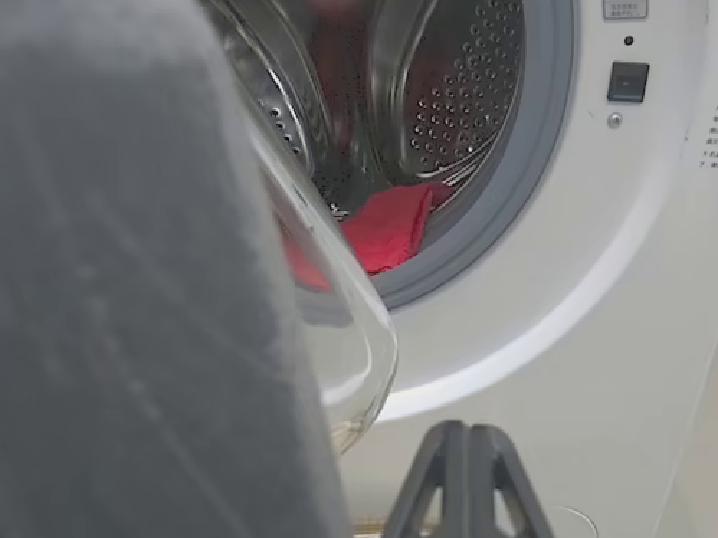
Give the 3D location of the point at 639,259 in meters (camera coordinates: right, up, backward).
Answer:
(0.174, 0.007, -0.424)

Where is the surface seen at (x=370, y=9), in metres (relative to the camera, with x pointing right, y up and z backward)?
(0.014, 0.243, -0.714)

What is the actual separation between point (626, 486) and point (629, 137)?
27.8cm

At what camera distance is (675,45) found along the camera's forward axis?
37.9 centimetres

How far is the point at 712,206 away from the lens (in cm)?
40.5

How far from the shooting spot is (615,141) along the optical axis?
41.0cm

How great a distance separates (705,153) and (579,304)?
120 millimetres

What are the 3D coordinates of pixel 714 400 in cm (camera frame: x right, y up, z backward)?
(47.3, -17.3, -86.9)

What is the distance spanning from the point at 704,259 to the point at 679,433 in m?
0.148

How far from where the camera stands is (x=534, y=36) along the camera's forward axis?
1.268ft

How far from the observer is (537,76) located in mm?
394

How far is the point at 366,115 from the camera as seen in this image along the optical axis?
759 mm

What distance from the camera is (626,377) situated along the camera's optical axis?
0.468m

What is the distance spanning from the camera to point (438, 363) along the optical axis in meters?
0.482

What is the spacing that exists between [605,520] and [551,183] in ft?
0.960

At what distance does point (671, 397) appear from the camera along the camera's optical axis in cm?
47.4
